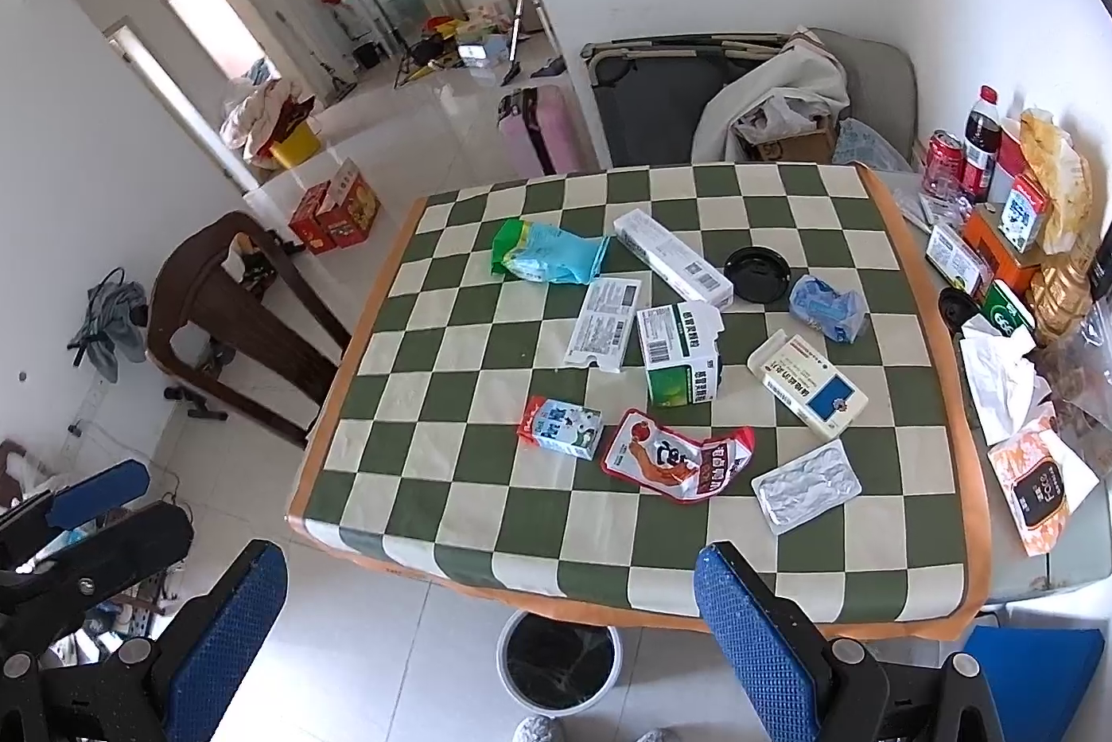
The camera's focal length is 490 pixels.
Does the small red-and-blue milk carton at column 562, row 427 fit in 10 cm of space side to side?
yes
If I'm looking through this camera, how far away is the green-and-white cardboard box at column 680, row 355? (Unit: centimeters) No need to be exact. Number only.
46
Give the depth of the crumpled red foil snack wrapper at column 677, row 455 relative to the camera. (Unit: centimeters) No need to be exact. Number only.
48
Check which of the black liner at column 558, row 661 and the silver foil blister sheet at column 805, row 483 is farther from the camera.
black liner
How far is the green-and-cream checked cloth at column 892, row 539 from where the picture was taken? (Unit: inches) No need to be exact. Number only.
14
